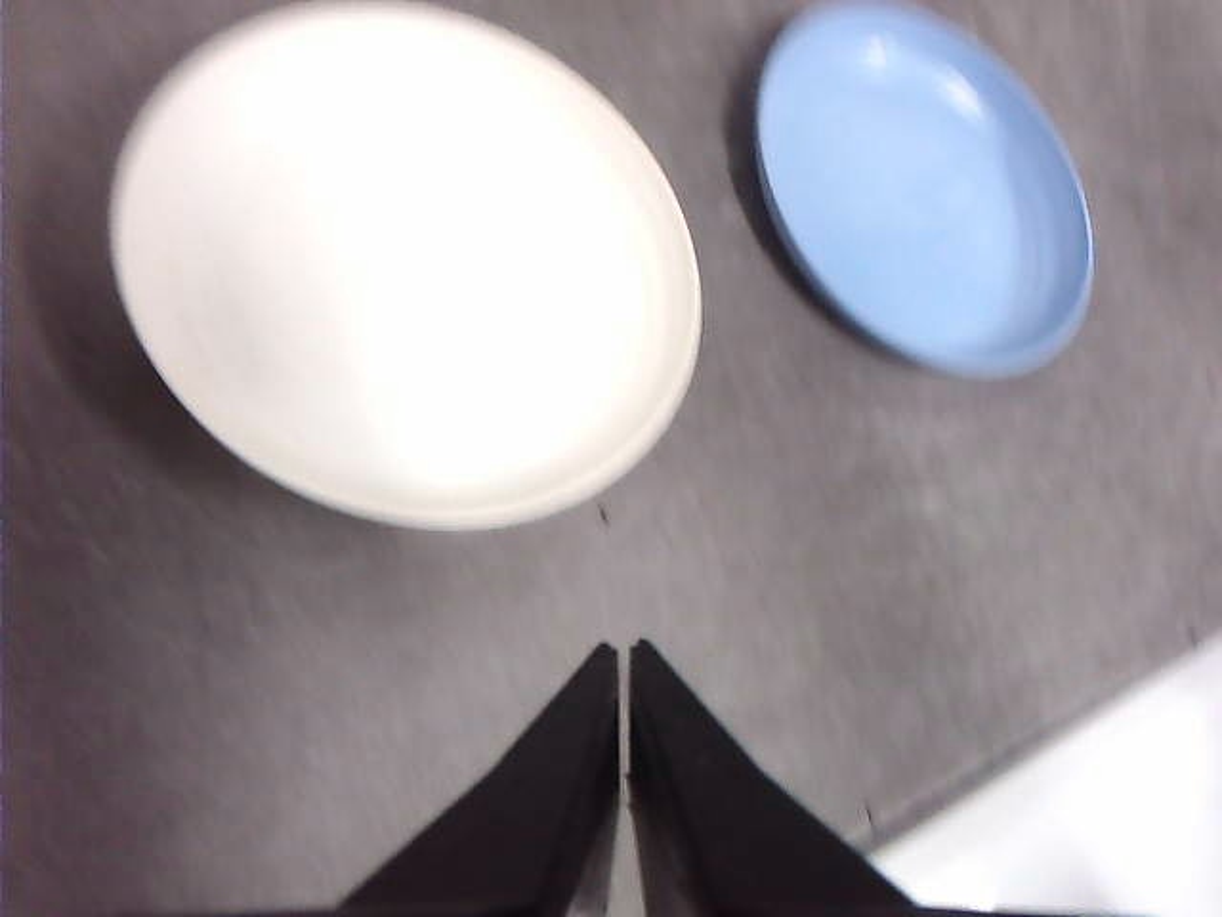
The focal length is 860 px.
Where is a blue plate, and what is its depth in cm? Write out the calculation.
Location: (923, 186)
Endpoints: (777, 42), (1070, 335)
Size in the image = sqrt((1070 - 777)^2 + (335 - 42)^2) = 414 px
True size ≈ 20.4 cm
Depth = focal length * true size / size in the image = 860 * 20.4 / 414 = 42.4 cm
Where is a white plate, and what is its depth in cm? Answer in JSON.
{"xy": [405, 258], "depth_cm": 32.5}
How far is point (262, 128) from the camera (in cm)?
30.9
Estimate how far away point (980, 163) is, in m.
0.474
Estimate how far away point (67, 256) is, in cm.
28.2
